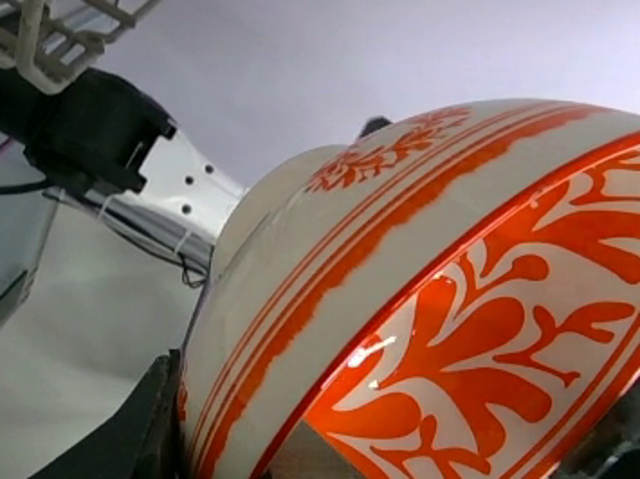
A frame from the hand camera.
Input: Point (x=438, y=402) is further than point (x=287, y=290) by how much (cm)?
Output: Something like 8 cm.
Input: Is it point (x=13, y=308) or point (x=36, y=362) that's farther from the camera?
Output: Point (x=36, y=362) is deeper.
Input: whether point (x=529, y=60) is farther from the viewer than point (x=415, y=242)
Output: Yes.
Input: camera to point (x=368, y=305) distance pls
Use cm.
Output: 8 cm from the camera.
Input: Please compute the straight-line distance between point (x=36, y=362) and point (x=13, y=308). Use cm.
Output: Roughly 23 cm.
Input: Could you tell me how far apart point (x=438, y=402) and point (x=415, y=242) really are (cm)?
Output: Looks like 9 cm.
